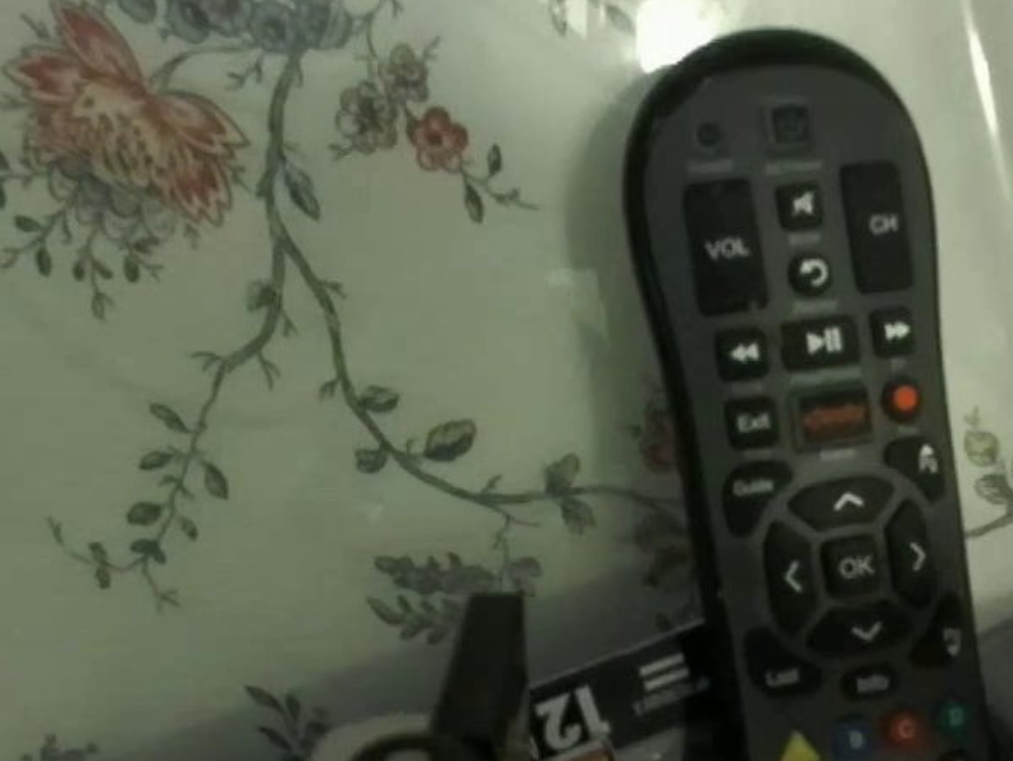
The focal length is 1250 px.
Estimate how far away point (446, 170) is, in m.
0.216
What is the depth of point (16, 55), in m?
0.201
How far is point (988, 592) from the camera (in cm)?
25.1
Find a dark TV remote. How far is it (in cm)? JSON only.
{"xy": [781, 223], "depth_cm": 20.1}
